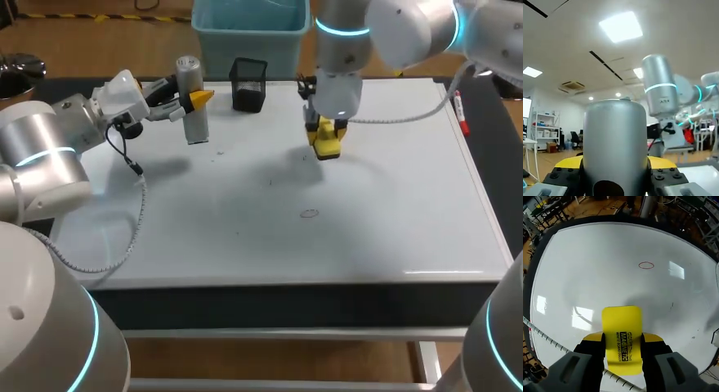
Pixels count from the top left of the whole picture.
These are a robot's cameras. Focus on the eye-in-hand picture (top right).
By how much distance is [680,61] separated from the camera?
105.68 inches

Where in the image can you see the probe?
[615, 147]

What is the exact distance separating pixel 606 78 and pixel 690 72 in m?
2.697

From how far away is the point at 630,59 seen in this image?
280.2 centimetres

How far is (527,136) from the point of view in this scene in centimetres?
343.0

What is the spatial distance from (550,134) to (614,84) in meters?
3.231

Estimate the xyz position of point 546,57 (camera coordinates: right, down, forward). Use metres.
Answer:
(-1.806, -1.034, 2.401)

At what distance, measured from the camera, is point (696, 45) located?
204.3cm

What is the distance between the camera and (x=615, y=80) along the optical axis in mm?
3918

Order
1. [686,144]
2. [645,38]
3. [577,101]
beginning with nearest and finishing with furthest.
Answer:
[686,144] → [645,38] → [577,101]

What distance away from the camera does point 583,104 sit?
6.064m

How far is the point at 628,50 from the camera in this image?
2.447m

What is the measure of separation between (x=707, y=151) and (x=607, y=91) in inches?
179.43

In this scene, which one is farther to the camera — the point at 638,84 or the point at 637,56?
the point at 638,84

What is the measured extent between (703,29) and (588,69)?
3.009 m

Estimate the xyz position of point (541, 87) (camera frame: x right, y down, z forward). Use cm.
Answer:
(-325.5, -49.7, 408.2)

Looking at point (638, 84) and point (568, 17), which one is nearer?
point (568, 17)

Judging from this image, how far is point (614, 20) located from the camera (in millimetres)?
1575
